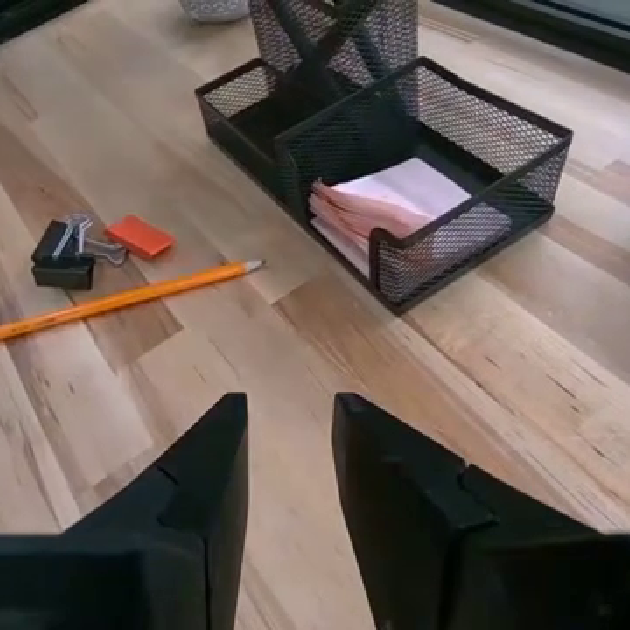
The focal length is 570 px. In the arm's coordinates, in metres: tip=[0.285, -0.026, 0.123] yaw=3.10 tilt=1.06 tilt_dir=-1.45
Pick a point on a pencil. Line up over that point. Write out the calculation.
Pencil: pixel (170, 287)
Spot straight below the gripper: (374, 591)
Offset right in the image ≈ -0.092 m
Offset up in the image ≈ 0.160 m
Image right, in the arm's axes = (cos(yaw), sin(yaw)) = (cos(3.10), sin(3.10)) = (-0.999, 0.042)
Image up, in the arm's axes = (-sin(yaw), cos(yaw)) = (-0.042, -0.999)
Move = offset right * image right + offset up * image up = -0.092 * (-0.999, 0.042) + 0.160 * (-0.042, -0.999) = (0.085, -0.164) m
Target = tip + move = (0.285, -0.026) + (0.085, -0.164) = (0.370, -0.190) m
Distance to move = sqrt(0.085^2 + (-0.164)^2) = 0.185 m
Lined up already (within 0.02 m)? 0.185 >= 0.02, so no
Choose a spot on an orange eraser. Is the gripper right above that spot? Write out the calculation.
Orange eraser: pixel (147, 242)
Spot straight below the gripper: (374, 591)
Offset right in the image ≈ -0.107 m
Offset up in the image ≈ 0.197 m
Image right, in the arm's axes = (cos(yaw), sin(yaw)) = (cos(3.10), sin(3.10)) = (-0.999, 0.042)
Image up, in the arm's axes = (-sin(yaw), cos(yaw)) = (-0.042, -0.999)
Move = offset right * image right + offset up * image up = -0.107 * (-0.999, 0.042) + 0.197 * (-0.042, -0.999) = (0.099, -0.201) m
Target = tip + move = (0.285, -0.026) + (0.099, -0.201) = (0.384, -0.227) m
Distance to move = sqrt(0.099^2 + (-0.201)^2) = 0.224 m
Lined up (within 0.02 m)? 0.224 >= 0.02, so no
